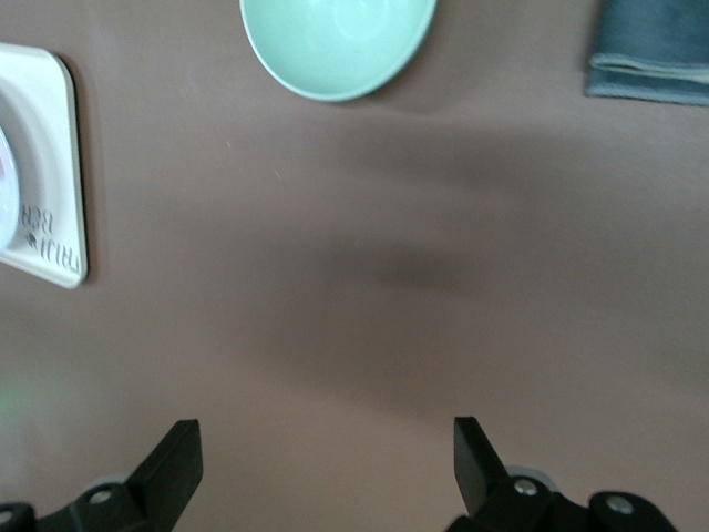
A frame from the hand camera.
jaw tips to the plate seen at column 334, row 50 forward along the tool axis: 17.8 cm
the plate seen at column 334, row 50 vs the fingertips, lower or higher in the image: higher
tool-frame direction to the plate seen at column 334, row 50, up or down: up
